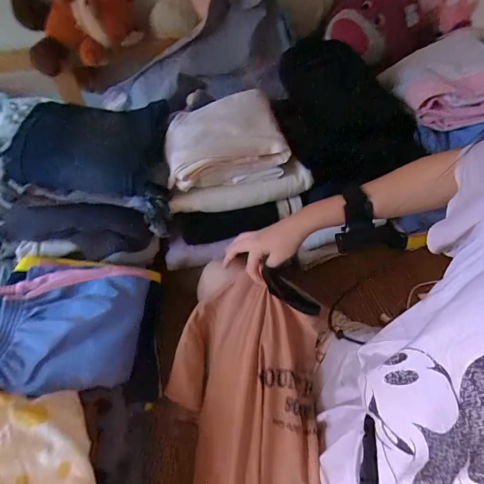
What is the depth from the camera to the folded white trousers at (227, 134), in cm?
59.8
